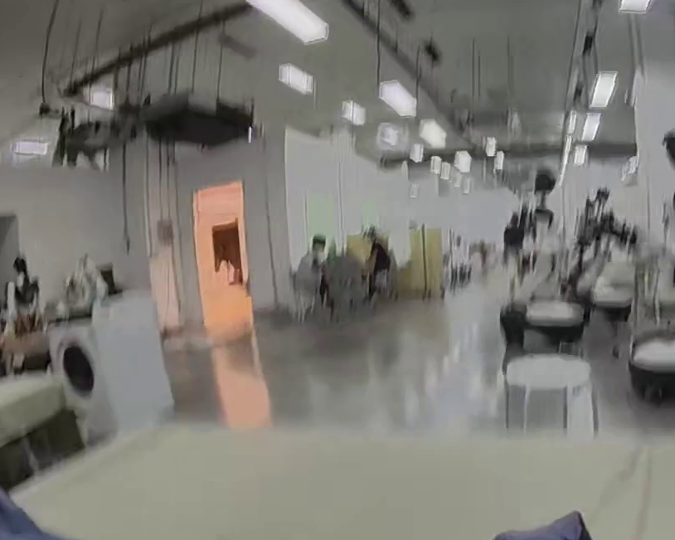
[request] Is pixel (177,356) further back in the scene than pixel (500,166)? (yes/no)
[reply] no
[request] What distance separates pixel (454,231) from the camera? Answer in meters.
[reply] 7.90 m
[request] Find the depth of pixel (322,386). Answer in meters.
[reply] 3.54 m
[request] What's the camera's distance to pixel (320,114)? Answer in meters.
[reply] 8.87 m
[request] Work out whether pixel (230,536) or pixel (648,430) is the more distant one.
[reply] pixel (648,430)
